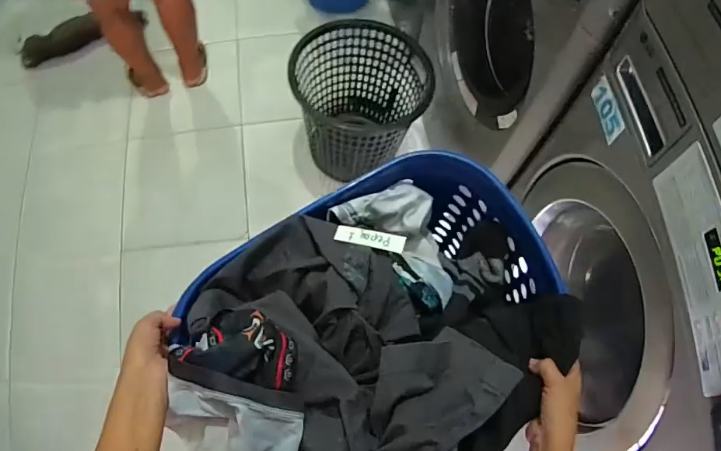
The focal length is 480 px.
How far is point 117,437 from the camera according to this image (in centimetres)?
36.0

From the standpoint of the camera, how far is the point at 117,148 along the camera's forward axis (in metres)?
1.49

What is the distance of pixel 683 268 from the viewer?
0.49 m

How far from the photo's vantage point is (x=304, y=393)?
426mm

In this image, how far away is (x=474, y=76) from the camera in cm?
123.9

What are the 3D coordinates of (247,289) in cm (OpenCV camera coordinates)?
(-13.1, 7.5, 54.3)

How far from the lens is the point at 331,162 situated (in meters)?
1.37

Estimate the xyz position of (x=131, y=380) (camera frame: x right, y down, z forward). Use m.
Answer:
(-0.213, 0.148, 0.399)

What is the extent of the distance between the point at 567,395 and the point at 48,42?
2075mm

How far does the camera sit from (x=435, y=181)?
0.62 metres

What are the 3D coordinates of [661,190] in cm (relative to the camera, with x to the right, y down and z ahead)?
(39.1, -4.4, 52.8)

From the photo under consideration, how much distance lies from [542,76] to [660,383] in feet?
1.80

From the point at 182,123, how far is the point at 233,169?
272mm

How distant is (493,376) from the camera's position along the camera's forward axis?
41.4cm

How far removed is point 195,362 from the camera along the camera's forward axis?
0.41m
